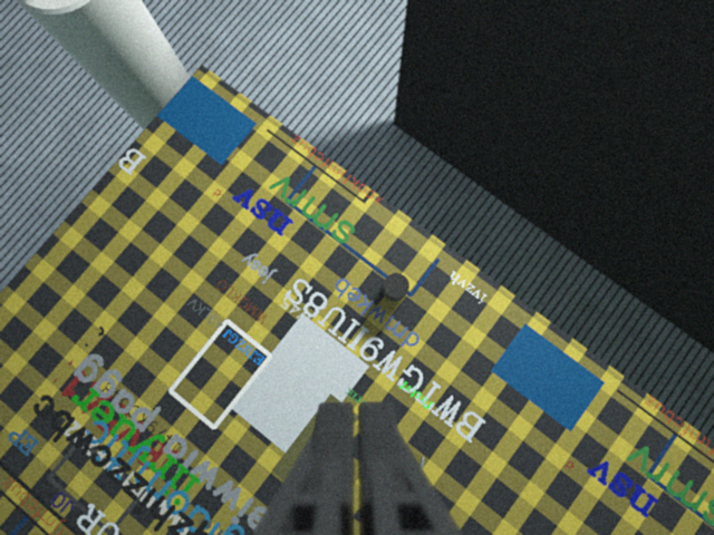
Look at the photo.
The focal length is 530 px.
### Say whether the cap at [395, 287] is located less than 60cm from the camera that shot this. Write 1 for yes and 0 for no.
1

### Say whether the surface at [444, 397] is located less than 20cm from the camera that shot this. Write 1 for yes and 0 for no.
0

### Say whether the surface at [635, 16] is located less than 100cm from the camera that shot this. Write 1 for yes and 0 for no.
1

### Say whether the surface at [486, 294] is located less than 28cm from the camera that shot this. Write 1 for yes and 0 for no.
0

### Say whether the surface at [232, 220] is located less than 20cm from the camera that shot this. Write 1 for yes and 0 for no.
0

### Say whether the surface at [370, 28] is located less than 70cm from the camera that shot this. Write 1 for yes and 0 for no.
0

